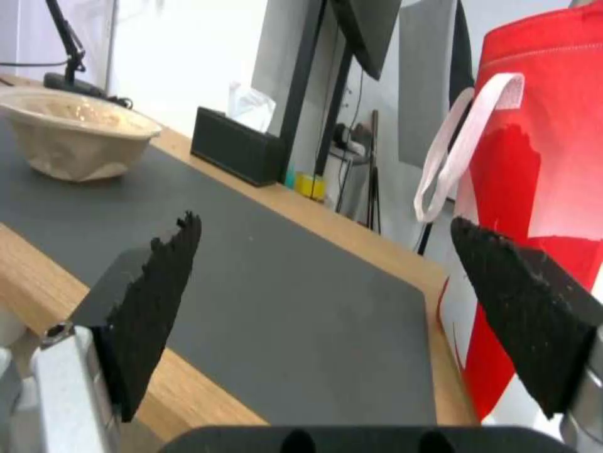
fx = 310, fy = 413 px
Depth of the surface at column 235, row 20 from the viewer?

88.0cm

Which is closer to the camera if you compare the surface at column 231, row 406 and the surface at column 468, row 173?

the surface at column 231, row 406

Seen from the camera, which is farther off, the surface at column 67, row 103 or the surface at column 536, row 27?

the surface at column 67, row 103

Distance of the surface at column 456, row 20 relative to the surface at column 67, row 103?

142.1cm

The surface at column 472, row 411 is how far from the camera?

32.7cm

